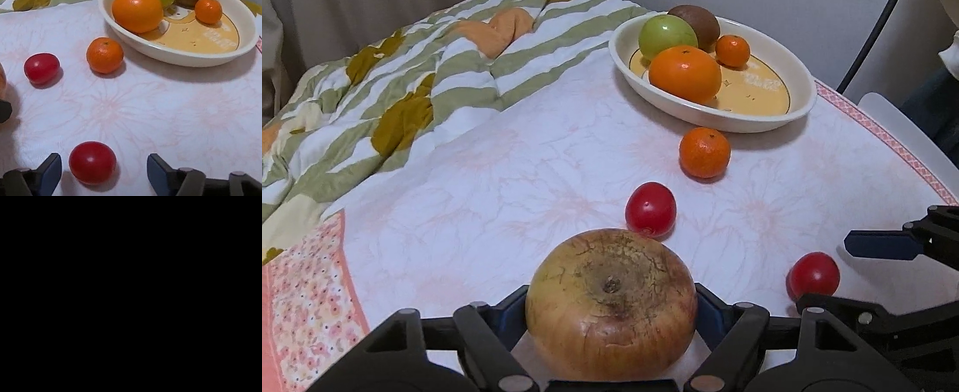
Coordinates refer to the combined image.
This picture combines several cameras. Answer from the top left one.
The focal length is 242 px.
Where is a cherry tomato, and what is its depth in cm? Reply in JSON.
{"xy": [93, 162], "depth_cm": 15.7}
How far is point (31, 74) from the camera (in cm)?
22.0
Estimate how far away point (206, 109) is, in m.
0.208
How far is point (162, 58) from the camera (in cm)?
22.2
